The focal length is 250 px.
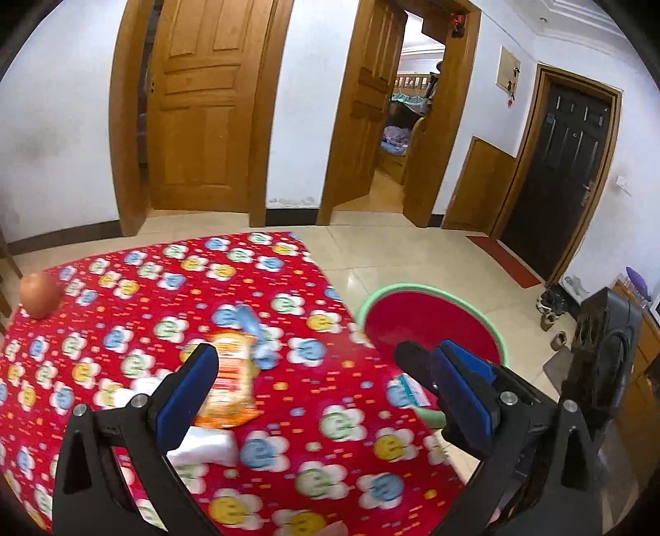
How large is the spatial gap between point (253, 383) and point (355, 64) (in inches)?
61.97

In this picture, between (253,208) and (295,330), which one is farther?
(253,208)

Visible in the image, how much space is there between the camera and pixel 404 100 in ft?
10.067

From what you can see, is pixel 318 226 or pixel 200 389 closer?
pixel 200 389

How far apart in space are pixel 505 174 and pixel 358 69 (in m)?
1.741

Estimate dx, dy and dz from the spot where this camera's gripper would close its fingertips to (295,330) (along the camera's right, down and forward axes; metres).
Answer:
(-0.034, 0.029, 0.150)

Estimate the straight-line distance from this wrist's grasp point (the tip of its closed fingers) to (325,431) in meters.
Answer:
0.119

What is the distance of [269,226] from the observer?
159.9 centimetres

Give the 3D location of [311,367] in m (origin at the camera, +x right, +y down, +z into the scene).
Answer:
(-0.016, 0.095, 0.244)

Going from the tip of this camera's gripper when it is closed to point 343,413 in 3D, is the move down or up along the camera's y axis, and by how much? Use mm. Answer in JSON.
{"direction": "down", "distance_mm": 94}

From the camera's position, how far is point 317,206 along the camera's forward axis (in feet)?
5.331

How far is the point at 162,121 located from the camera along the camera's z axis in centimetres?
119.9

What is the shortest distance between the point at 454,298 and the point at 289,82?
1.326 meters

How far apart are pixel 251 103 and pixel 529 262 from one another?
2.706 m

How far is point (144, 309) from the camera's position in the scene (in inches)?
9.98

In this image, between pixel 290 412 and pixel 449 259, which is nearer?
pixel 290 412

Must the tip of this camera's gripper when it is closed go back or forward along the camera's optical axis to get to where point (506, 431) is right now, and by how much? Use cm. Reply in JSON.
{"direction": "back", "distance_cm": 8.3}

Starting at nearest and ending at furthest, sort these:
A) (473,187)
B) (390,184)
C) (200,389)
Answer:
(200,389)
(473,187)
(390,184)

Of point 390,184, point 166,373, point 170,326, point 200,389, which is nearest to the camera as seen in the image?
point 200,389

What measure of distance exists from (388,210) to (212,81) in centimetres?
176.1

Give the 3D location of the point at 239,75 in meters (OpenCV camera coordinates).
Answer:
(-0.527, -1.187, 1.112)

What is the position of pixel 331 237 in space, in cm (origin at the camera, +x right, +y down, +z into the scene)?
(3.3, -23.0, 161.7)

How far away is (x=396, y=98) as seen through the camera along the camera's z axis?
127.49 inches

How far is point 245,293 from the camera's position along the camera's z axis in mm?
313

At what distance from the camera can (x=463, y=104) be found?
1.387 meters

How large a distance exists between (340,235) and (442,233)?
0.990 metres

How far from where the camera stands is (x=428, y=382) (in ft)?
0.441
